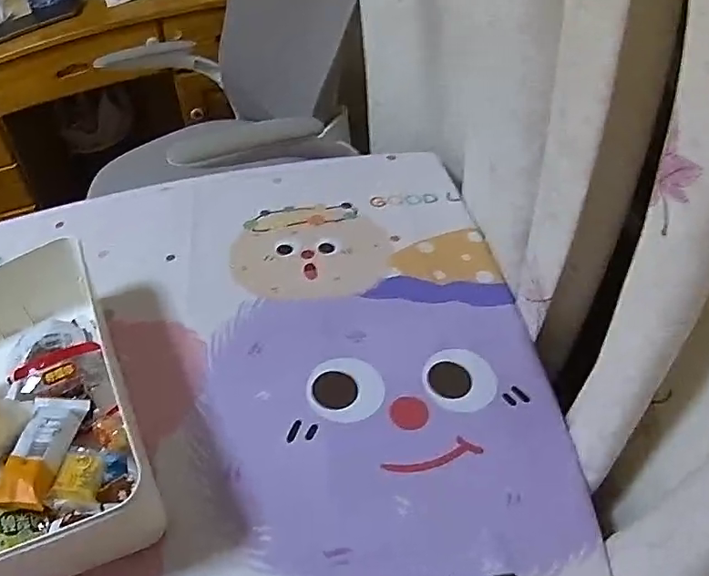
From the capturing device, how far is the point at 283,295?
1.794 ft

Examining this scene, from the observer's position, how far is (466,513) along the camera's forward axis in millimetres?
386

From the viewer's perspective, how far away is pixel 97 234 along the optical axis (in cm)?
63.4

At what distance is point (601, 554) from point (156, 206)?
2.011 ft

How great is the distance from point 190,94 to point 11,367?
1.070m

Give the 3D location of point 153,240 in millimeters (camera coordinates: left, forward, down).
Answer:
(228, 617, -61)

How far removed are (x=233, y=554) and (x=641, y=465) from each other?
0.330 m

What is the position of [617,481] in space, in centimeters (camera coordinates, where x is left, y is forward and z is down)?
(-23.4, 42.5, 15.0)

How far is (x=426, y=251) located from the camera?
59.5 centimetres

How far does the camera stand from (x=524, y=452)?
42.3cm

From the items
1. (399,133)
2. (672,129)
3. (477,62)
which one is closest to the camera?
(672,129)

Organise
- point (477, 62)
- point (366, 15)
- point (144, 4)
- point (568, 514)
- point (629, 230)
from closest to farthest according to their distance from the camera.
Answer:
point (568, 514), point (629, 230), point (477, 62), point (366, 15), point (144, 4)

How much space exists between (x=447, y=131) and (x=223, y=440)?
492mm

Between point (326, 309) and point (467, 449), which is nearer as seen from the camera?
point (467, 449)

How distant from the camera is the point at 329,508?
1.275ft

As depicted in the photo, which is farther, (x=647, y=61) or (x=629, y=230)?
(x=629, y=230)

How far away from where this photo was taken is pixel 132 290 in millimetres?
559

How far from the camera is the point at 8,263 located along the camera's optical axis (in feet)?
1.562

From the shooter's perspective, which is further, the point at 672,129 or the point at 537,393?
the point at 537,393

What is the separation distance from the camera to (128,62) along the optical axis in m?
1.073

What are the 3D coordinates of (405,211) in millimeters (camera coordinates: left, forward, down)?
(-60, 644, -89)

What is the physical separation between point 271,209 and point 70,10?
1148mm

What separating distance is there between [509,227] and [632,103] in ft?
0.712
